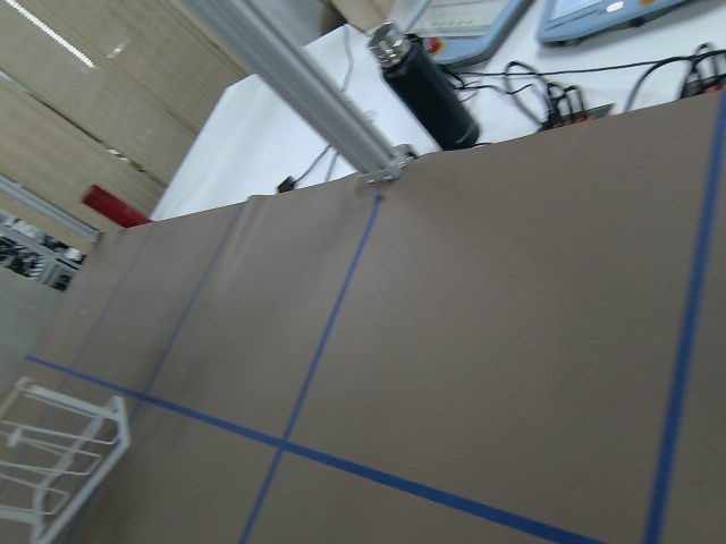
Operator: How far away does point x=452, y=39 sit from the point where this was shot?
(A) 295.1 centimetres (B) 89.7 centimetres (C) 162.7 centimetres (D) 49.4 centimetres
Robot: (B) 89.7 centimetres
Operator: How far is point x=478, y=86 from where the picture was taken?
(A) 159.9 centimetres (B) 81.7 centimetres (C) 41.8 centimetres (D) 312.9 centimetres
Robot: (B) 81.7 centimetres
Operator: Tell me how far into the scene point x=479, y=231 sits, measured from the camera.
(A) 57.7 centimetres (B) 36.1 centimetres (C) 92.3 centimetres (D) 22.6 centimetres
Robot: (A) 57.7 centimetres
Operator: Checking: how far is point x=33, y=41 from point x=479, y=231?
(A) 192.8 centimetres (B) 318.9 centimetres
Robot: (A) 192.8 centimetres
Operator: What's the z-distance of point x=604, y=404 from the camera?
(A) 69.5 centimetres (B) 40.3 centimetres
Robot: (B) 40.3 centimetres
Operator: What's the straight distance from point x=452, y=39 over to point x=246, y=118?
(A) 17.3 centimetres (B) 75.5 centimetres (C) 8.3 centimetres (D) 36.2 centimetres
Robot: (B) 75.5 centimetres
